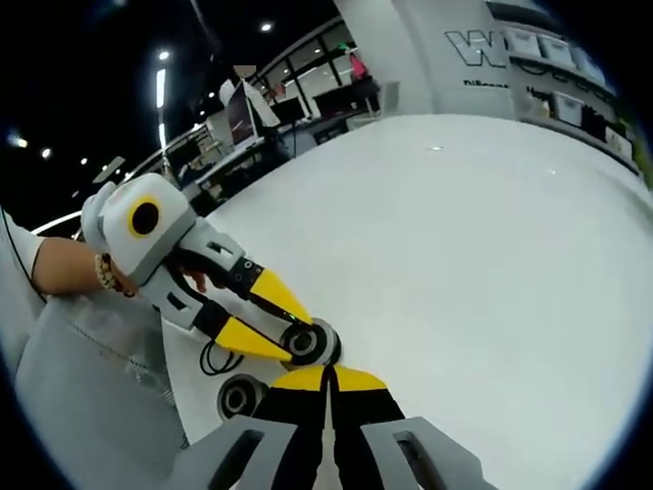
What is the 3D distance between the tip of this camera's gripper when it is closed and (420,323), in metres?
0.063

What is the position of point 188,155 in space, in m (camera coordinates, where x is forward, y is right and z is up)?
(2.754, -2.375, 1.738)

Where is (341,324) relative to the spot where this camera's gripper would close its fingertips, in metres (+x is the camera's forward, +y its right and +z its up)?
(0.032, 0.005, 0.013)

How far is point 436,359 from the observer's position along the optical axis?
11.3 centimetres

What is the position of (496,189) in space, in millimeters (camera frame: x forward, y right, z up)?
(215, 224, 94)

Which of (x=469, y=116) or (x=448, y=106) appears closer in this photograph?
(x=469, y=116)

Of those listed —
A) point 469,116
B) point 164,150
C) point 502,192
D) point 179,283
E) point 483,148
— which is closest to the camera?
point 179,283

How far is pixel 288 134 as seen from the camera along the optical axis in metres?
1.901

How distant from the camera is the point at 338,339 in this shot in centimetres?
13.4

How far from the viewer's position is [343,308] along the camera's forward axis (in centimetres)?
16.7

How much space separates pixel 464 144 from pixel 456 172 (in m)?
0.181

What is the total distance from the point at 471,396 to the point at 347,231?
0.204 m

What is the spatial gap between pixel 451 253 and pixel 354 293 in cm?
9.4

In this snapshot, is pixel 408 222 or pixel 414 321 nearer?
pixel 414 321

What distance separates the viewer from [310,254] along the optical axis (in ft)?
0.768

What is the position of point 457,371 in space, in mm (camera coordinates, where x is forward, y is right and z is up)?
(101, 78, -68)

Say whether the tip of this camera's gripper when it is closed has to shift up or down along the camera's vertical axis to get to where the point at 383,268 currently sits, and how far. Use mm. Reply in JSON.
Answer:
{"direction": "up", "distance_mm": 53}

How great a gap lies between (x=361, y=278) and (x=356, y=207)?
127mm

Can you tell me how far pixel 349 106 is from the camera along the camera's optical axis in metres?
2.272

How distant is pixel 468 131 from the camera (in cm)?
44.2

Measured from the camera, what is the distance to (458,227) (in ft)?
0.625

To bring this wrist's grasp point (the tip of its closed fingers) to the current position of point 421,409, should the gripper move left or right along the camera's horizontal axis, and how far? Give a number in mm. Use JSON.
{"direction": "right", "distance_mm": 49}

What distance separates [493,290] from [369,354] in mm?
106

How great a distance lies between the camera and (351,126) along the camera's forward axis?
183.9 centimetres

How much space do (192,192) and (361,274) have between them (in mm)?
3961

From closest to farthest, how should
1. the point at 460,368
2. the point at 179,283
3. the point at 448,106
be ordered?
the point at 460,368, the point at 179,283, the point at 448,106

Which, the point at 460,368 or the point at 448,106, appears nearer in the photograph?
the point at 460,368
